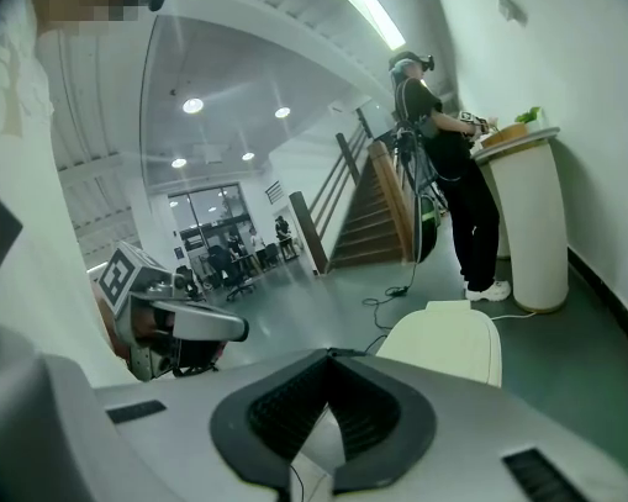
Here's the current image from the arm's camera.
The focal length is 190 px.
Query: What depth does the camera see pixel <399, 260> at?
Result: Roughly 2.07 m.
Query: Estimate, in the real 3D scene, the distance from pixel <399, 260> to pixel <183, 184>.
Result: Estimated: 8.18 m.
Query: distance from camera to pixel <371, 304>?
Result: Somewhere near 1.41 m.
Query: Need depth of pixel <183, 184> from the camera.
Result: That's 6.49 m.
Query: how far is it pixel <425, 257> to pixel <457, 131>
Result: I'd say 0.72 m.
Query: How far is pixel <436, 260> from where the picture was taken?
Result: The camera is 1.63 m from pixel <436, 260>.
